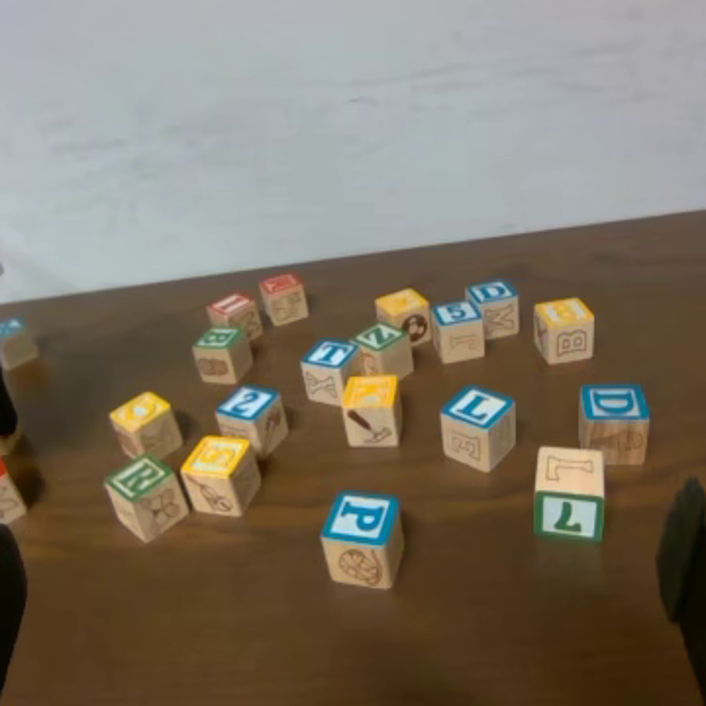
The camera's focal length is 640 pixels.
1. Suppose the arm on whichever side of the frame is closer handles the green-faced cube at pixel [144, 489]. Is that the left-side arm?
yes
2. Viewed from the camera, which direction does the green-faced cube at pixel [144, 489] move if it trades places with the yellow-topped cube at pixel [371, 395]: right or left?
right
